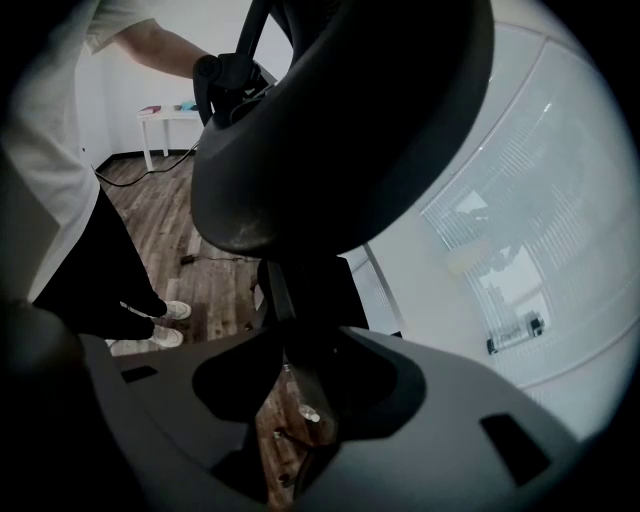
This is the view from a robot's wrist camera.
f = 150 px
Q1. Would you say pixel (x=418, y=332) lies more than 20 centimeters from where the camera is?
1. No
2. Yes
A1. 2. Yes

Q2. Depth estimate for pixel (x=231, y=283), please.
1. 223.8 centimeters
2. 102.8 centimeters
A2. 2. 102.8 centimeters

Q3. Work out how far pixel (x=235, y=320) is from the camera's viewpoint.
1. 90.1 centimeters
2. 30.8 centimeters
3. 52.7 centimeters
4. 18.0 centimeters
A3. 1. 90.1 centimeters

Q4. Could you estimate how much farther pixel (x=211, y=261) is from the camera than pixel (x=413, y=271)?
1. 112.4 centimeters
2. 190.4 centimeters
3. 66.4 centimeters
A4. 3. 66.4 centimeters

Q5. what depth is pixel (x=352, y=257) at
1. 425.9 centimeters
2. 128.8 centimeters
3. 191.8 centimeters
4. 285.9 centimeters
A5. 2. 128.8 centimeters

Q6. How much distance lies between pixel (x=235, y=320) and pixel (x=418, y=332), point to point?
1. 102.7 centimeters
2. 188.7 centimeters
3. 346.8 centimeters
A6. 1. 102.7 centimeters

